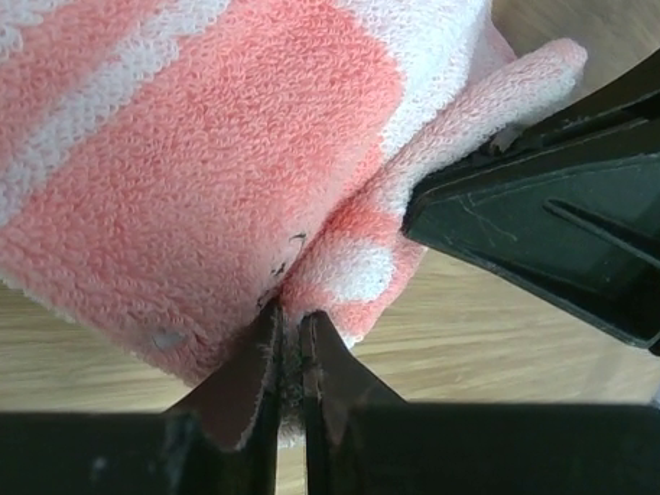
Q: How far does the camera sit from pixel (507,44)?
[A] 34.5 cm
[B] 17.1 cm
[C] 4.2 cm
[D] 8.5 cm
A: B
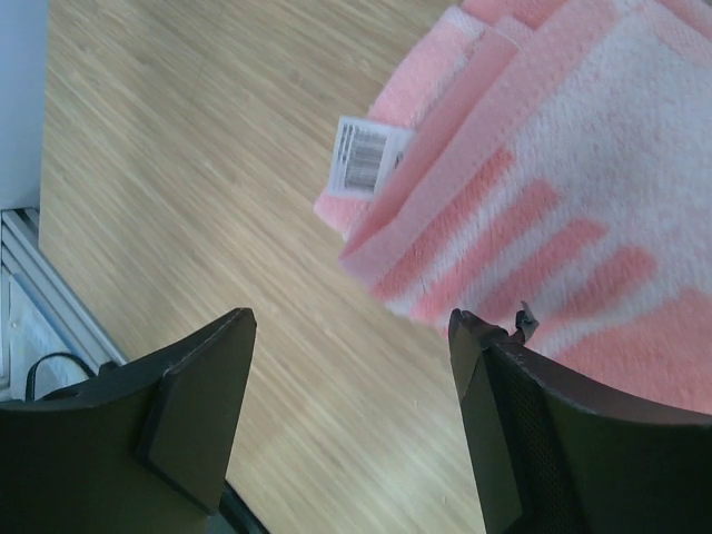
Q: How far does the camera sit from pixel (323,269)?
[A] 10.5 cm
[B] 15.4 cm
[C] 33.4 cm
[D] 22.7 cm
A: D
